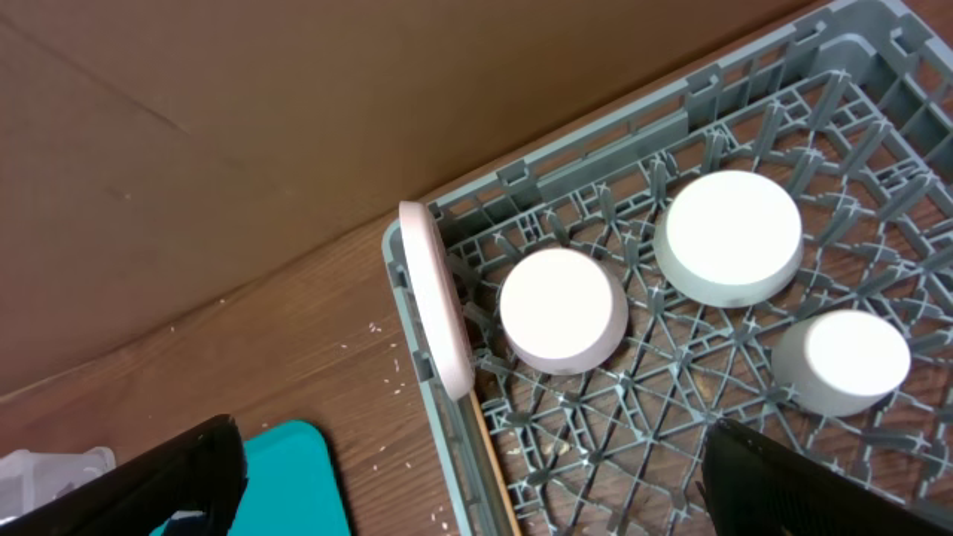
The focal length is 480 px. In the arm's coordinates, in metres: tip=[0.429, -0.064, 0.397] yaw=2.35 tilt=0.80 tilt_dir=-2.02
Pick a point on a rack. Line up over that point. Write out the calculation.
Rack: at (596, 434)
Going straight down, the gripper lands at: (610, 425)
Gap right in the image ≈ -0.014 m
Gap up in the image ≈ -0.007 m
Image right, in the arm's axes = (cos(yaw), sin(yaw)) = (cos(2.35), sin(2.35)) = (-0.703, 0.711)
Image up, in the arm's axes = (-sin(yaw), cos(yaw)) = (-0.711, -0.703)
Move = gap right × image right + gap up × image up = -0.014 × (-0.703, 0.711) + (-0.007) × (-0.711, -0.703) = (0.015, -0.005) m
New position = tip + move = (0.429, -0.064) + (0.015, -0.005) = (0.444, -0.069) m
Distance to move = √(0.015² + (-0.005)²) = 0.016 m
Lined up to begin with (within 0.02 m)? 0.016 < 0.02, so yes
